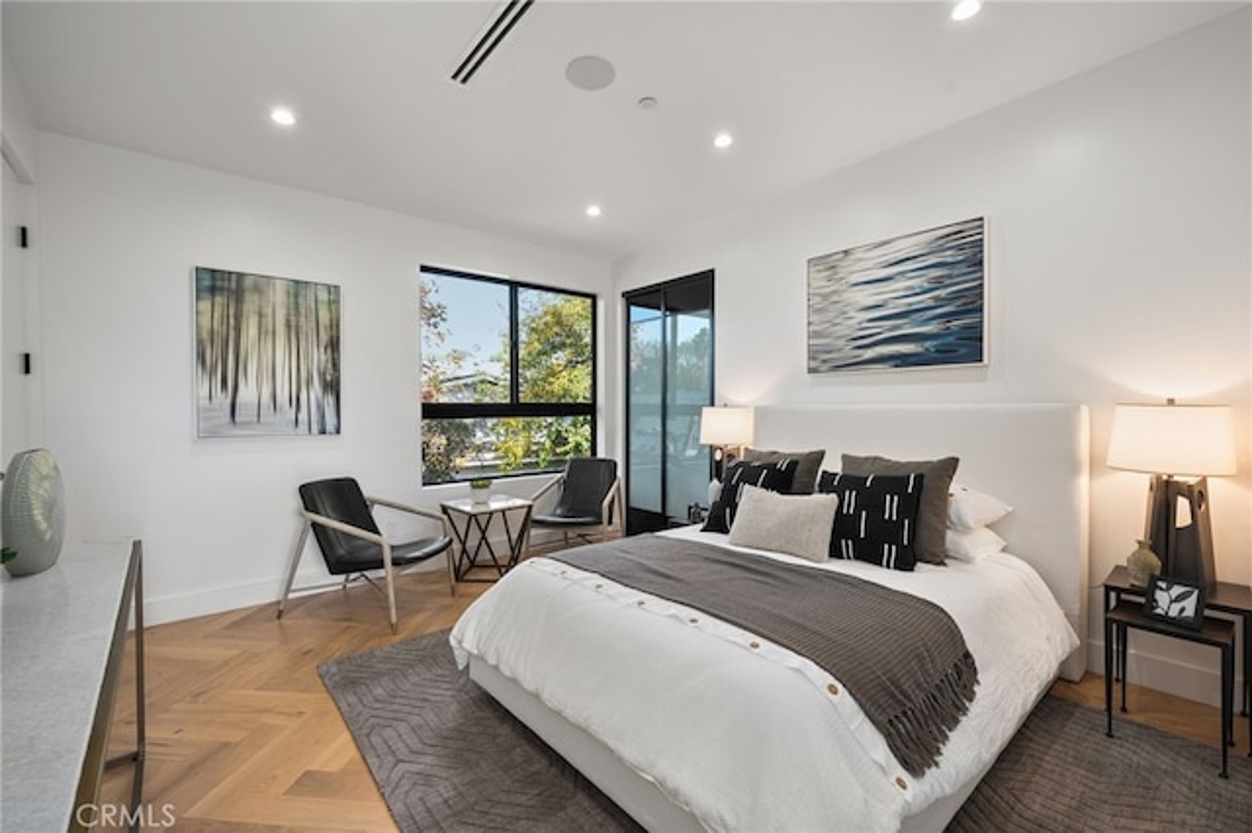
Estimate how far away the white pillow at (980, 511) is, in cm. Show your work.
Edge pixels: (948, 509), (1012, 509)
Actual size ≈ 31.4 cm
Size in pixels = 1012 - 948 = 64 px
Focal length ≈ 540 px
Depth = focal length * actual size / size in pixels = 540 * 31.4 / 64 = 264.9 cm
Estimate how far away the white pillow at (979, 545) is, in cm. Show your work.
Edge pixels: (946, 546), (1006, 544)
Actual size ≈ 28.4 cm
Size in pixels = sqrt((1006 - 946)^2 + (546 - 544)^2) = 60 px
Depth = focal length * actual size / size in pixels = 540 * 28.4 / 60 = 255.6 cm
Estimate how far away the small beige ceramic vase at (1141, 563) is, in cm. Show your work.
Edge pixels: (1144, 539), (1144, 587)
Actual size ≈ 19.8 cm
Size in pixels = 587 - 539 = 48 px
Depth = focal length * actual size / size in pixels = 540 * 19.8 / 48 = 222.8 cm
